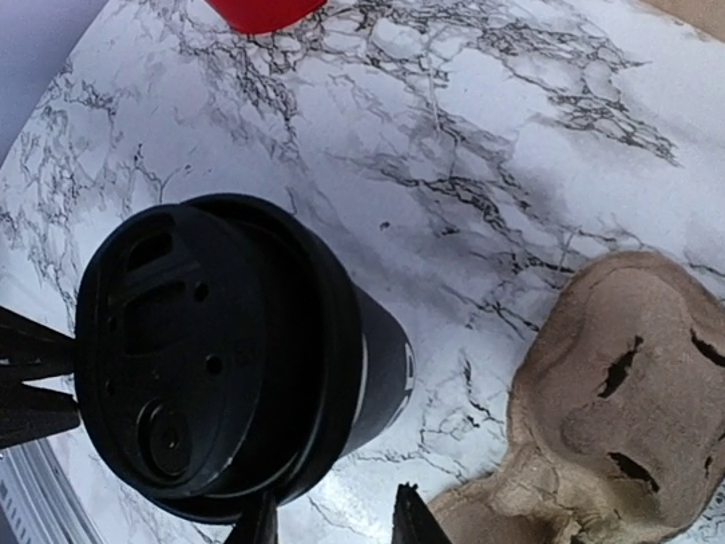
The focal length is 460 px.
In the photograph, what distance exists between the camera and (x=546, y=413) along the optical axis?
14.6cm

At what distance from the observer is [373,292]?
216mm

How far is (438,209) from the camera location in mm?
213

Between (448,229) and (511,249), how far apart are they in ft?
0.100

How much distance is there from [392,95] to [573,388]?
172 mm

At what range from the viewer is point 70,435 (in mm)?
274

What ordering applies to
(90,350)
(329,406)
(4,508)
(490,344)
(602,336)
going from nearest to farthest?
(329,406) → (90,350) → (602,336) → (490,344) → (4,508)

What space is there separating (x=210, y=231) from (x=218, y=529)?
195 millimetres

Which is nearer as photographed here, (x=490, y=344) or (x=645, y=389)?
(x=645, y=389)

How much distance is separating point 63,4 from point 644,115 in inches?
22.21

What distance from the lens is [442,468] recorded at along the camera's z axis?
185 millimetres

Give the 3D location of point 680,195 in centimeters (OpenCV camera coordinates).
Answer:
(14.3, -3.4, 17.2)

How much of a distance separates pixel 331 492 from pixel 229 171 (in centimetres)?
18.9

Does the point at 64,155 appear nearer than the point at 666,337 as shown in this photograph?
No

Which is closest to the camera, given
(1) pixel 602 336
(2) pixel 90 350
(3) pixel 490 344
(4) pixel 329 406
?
(4) pixel 329 406

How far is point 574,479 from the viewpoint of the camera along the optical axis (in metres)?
0.157

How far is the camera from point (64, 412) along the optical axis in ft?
0.341

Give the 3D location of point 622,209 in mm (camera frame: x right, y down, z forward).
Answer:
(115, -28, 181)

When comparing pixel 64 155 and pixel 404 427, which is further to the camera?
pixel 64 155

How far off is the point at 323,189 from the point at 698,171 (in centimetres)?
18.8

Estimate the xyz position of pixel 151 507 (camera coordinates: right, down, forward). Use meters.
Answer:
(-0.126, 0.143, 0.235)

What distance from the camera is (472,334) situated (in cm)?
19.5

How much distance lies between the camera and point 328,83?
254 millimetres
